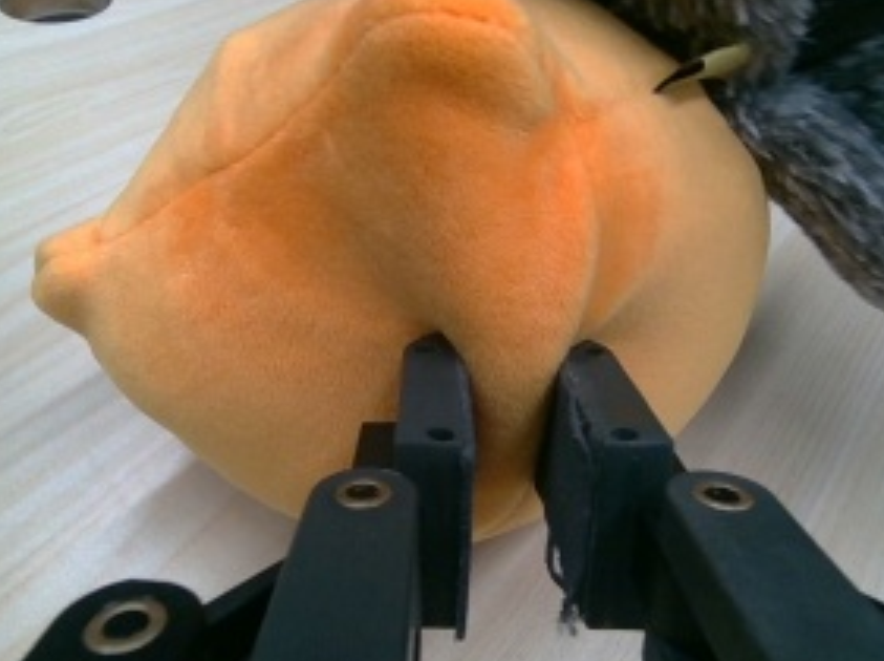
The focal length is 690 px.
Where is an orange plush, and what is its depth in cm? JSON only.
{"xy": [423, 174], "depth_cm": 9.0}
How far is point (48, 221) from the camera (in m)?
0.225
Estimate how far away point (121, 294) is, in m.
0.125
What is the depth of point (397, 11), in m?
0.086
